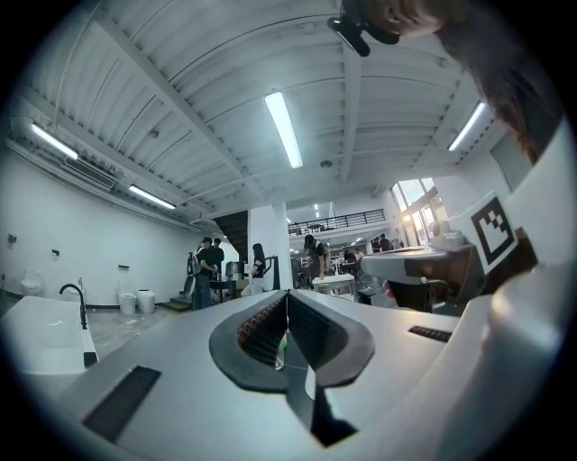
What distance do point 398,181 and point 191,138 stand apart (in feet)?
13.396

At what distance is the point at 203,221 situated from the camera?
165.63 inches

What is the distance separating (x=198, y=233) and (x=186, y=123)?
4222 millimetres

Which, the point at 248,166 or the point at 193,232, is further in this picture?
the point at 193,232

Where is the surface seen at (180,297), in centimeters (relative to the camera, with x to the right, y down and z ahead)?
(-328.4, 219.7, 327.4)

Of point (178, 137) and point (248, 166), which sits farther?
point (248, 166)

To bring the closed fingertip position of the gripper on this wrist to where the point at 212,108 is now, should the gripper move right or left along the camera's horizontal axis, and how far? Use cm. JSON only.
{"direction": "left", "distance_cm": 91.8}

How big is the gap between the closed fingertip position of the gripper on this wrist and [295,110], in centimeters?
200.4

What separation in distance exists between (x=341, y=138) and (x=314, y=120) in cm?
57.4

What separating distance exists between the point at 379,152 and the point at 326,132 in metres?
1.213

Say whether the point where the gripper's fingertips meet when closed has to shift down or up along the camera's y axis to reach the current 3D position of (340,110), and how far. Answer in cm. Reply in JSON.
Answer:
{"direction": "up", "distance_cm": 158.8}

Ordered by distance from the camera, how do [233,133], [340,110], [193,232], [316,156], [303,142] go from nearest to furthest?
[340,110] < [233,133] < [303,142] < [316,156] < [193,232]

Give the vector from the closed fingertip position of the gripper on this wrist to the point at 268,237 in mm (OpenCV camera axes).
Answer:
(-493, 216, 3305)

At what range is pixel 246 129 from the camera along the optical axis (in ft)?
5.248

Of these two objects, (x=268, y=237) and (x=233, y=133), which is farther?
(x=268, y=237)

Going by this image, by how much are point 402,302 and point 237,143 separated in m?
2.350

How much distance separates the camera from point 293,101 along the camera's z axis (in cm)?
128.5

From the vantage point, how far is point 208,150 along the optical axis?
72.28 inches

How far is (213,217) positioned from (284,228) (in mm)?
2254

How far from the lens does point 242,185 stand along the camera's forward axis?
9.376 feet

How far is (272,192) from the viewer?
3.200m

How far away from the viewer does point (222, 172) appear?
2380mm

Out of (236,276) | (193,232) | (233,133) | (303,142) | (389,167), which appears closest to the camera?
(233,133)

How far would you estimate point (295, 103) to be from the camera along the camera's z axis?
1309mm

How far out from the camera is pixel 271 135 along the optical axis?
5.764 feet

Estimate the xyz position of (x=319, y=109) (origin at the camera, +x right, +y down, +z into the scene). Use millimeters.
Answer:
(413, -1506, 1396)

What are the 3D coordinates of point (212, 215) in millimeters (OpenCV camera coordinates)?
(-2128, -313, 3568)
